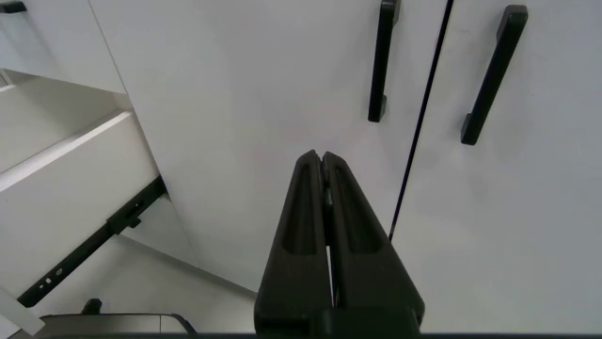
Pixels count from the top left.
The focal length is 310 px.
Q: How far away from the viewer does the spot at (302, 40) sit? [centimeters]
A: 27.6cm
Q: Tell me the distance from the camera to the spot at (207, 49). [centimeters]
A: 32.8cm
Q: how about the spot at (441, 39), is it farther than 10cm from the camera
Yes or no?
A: yes
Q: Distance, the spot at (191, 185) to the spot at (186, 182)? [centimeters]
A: 1.0cm
